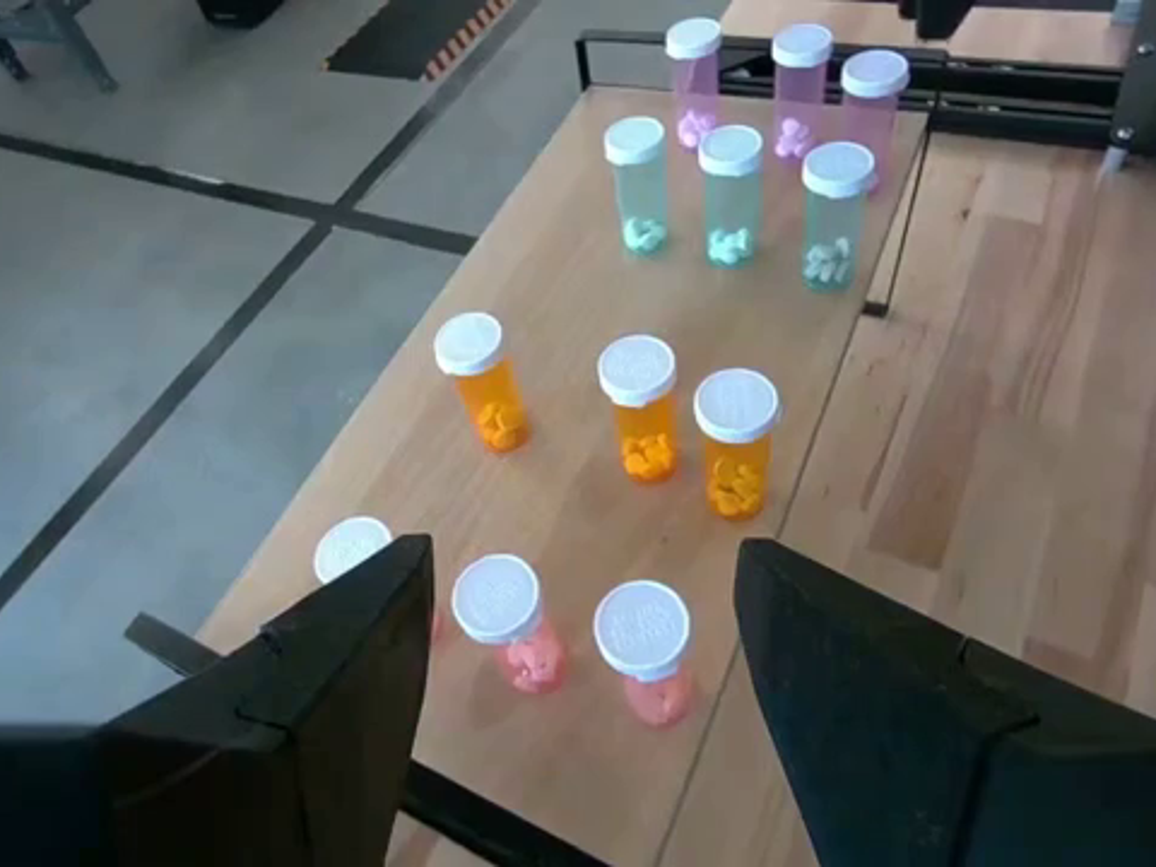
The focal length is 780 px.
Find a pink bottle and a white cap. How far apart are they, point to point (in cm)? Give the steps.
Pink bottle: pixel (499, 605), depth ≈ 23.1 cm
White cap: pixel (644, 612), depth ≈ 22.0 cm
Gap across the image ≈ 4.1 cm
Depth gap = 23.1 − 22.0 = 1.1 cm
Distance = √(gap across the image² + depth gap²) = √(4.1² + 1.1²) = 4.2 cm
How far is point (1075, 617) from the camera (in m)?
0.388
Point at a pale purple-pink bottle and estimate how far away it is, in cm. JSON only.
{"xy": [803, 44], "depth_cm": 36.7}
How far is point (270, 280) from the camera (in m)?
2.114
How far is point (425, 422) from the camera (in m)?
0.356
